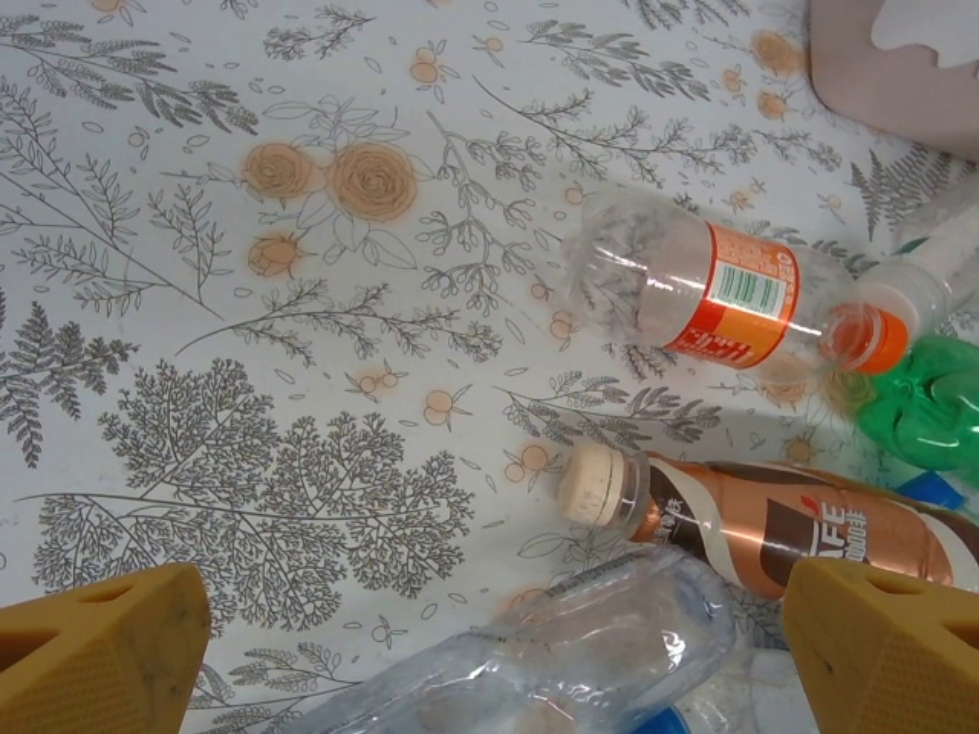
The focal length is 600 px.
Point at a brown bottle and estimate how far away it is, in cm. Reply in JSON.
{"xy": [750, 519], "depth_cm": 22.8}
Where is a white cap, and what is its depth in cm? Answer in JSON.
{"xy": [589, 490], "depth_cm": 23.2}
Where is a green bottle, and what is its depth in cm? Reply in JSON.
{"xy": [920, 409], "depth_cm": 27.3}
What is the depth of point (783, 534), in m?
0.225
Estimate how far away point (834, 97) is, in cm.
34.4
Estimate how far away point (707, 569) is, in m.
0.218
